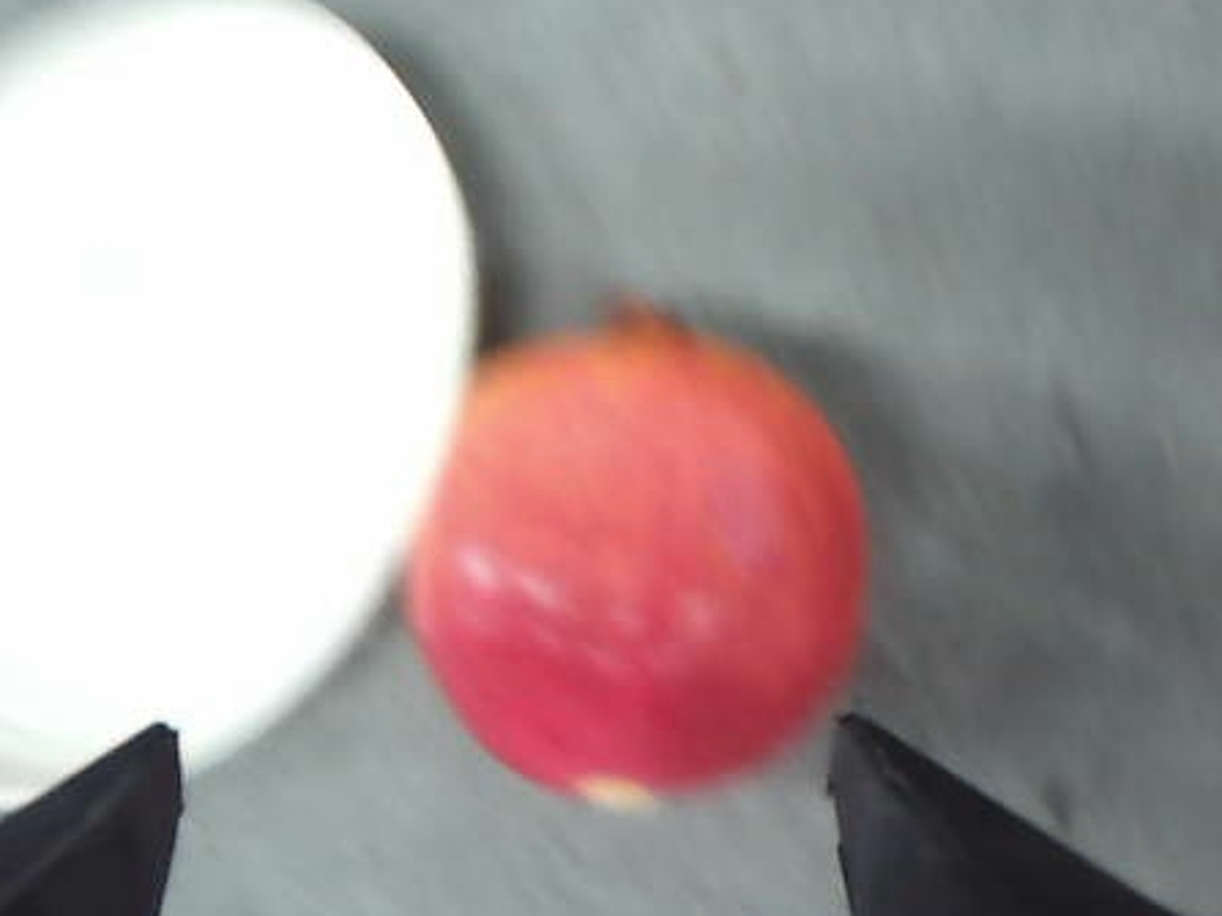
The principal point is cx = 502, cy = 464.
in camera coordinates (x right, y up, z forward), what is the position of the pomegranate? use centimetres.
2.0, -1.6, 18.0
